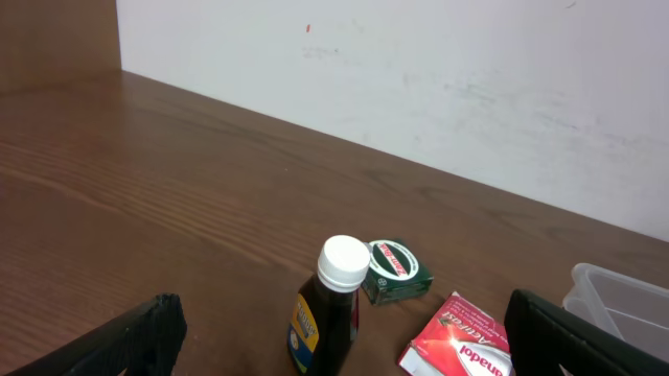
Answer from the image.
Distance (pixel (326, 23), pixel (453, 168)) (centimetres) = 32.4
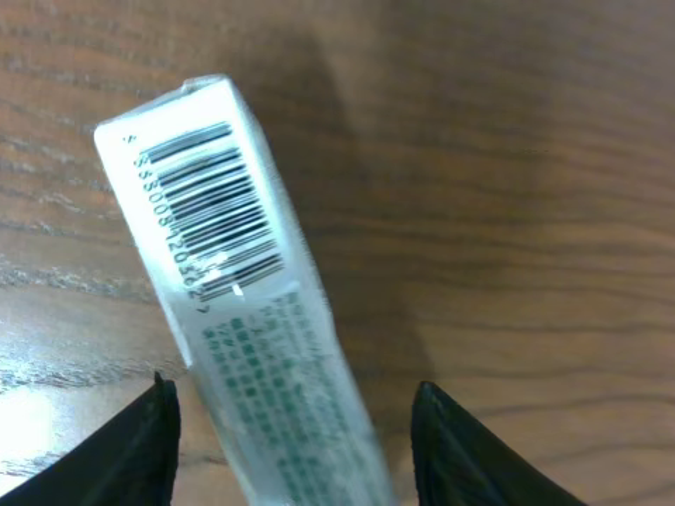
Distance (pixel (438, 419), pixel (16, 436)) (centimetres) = 10.5
